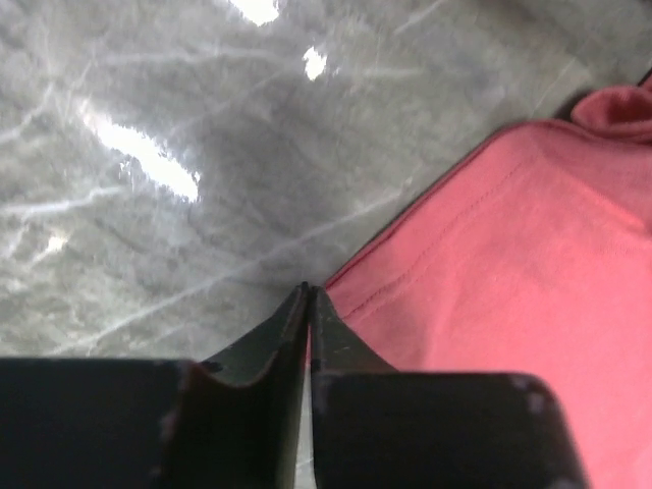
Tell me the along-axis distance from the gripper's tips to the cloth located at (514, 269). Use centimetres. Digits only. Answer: 1.8
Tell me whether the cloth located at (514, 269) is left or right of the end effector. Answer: right
